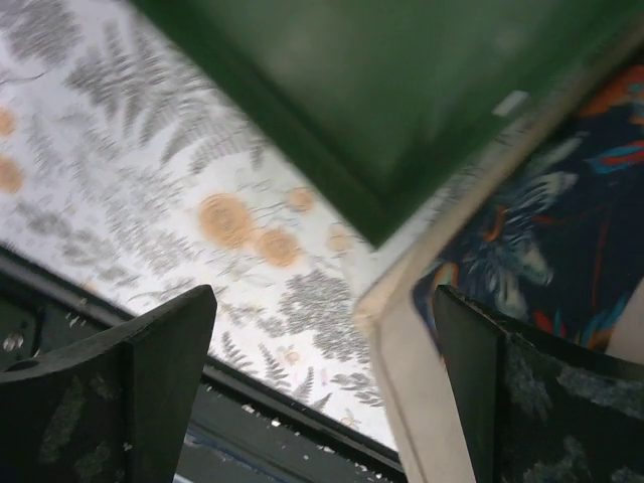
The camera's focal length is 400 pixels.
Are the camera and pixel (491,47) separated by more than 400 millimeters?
no

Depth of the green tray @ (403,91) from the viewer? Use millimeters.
224

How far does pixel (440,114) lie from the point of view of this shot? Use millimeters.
225

